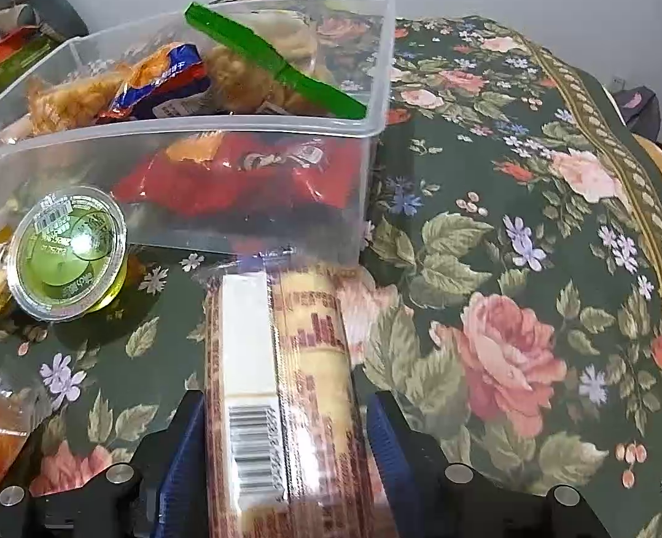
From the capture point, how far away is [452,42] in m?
0.380

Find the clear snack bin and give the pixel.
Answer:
(172, 149)

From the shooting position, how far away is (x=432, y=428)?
0.372ft

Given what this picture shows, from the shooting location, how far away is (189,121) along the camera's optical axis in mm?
104

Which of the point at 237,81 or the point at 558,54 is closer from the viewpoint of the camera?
the point at 237,81

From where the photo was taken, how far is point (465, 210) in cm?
17.3

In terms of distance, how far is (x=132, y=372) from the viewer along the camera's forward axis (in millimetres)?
125

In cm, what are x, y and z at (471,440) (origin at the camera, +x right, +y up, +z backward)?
(4.8, -5.4, -11.0)

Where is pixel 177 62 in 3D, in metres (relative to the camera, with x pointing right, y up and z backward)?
(-0.070, 0.102, -0.153)

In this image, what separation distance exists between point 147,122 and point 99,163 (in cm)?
3.1

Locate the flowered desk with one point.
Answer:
(512, 296)

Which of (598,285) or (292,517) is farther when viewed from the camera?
(598,285)

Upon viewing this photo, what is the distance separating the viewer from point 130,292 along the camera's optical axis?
15.2 cm

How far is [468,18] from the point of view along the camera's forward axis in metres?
0.425

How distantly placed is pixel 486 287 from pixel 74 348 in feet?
0.577

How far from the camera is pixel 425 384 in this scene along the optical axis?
124 millimetres

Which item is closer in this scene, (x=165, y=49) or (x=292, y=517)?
(x=292, y=517)

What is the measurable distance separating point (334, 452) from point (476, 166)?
0.166 meters

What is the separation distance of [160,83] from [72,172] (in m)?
0.062

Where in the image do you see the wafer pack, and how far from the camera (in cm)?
[290,425], 9.6 cm
